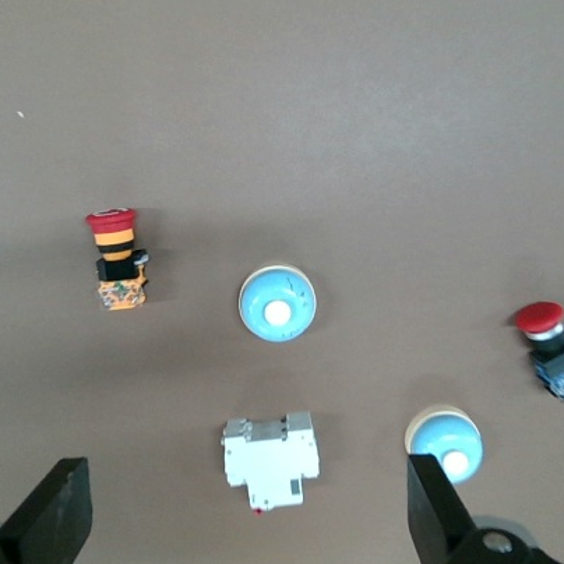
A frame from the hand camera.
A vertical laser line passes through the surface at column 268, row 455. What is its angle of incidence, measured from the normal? about 2°
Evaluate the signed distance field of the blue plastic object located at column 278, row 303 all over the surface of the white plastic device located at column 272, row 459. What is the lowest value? about 7cm
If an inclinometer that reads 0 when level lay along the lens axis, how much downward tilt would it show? about 78°
